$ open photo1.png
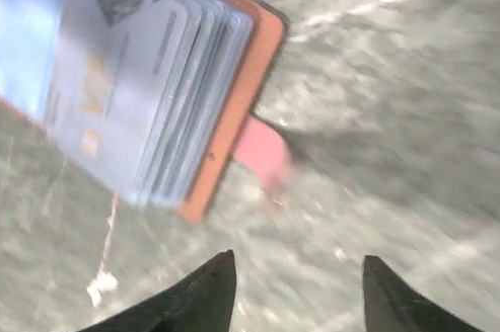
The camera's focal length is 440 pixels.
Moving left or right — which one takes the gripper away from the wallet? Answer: Right
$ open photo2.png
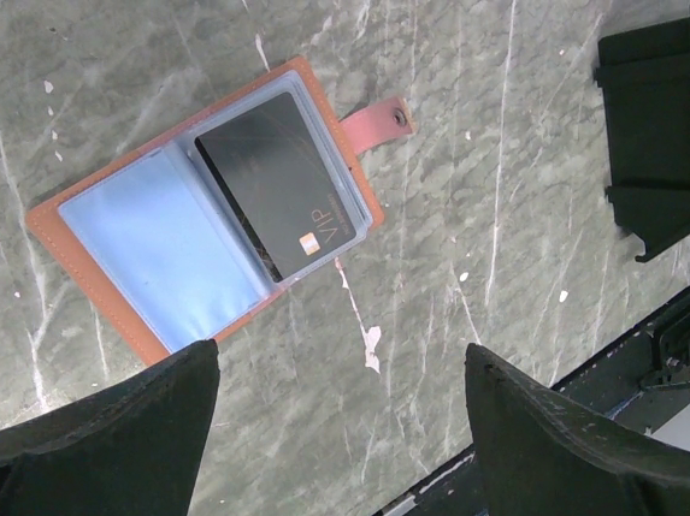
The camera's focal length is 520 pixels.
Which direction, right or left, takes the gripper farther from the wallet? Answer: Right
